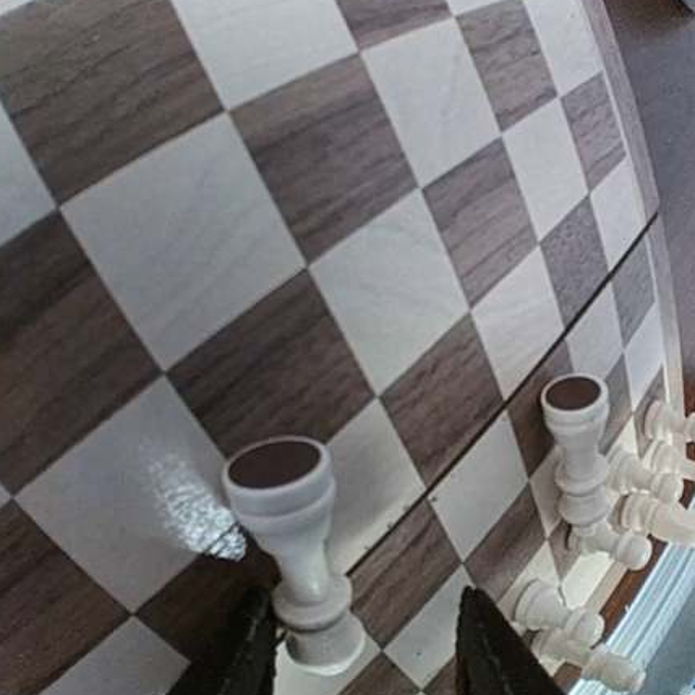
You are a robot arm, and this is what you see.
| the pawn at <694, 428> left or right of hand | right |
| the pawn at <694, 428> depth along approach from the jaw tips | 3.4 in |
